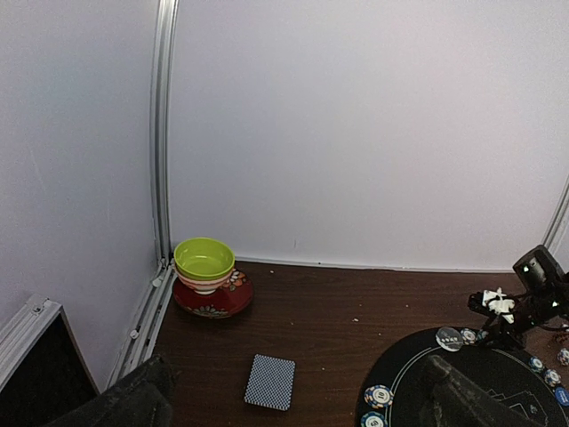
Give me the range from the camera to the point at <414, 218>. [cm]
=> About 68.3 cm.
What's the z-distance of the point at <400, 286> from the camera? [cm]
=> About 66.3 cm.
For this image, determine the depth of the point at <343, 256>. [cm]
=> About 71.5 cm.
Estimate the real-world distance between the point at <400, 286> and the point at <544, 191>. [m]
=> About 0.566 m.
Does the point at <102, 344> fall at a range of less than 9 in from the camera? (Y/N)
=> N.
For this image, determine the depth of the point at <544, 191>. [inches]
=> About 26.8 in.
